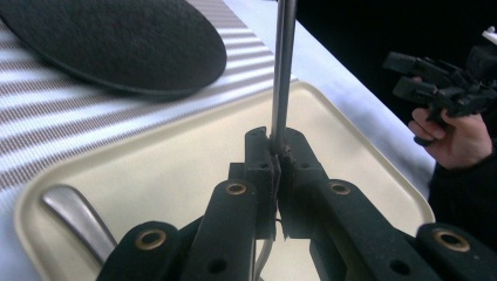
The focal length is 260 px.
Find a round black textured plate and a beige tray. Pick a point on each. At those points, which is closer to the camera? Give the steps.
Round black textured plate: at (140, 46), depth ≈ 26.2 cm
Beige tray: at (147, 178), depth ≈ 18.7 cm
Comparison: 18.7 < 26.2
Answer: beige tray
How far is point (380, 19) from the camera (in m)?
1.00
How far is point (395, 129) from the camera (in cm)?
49.9
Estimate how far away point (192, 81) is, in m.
0.26
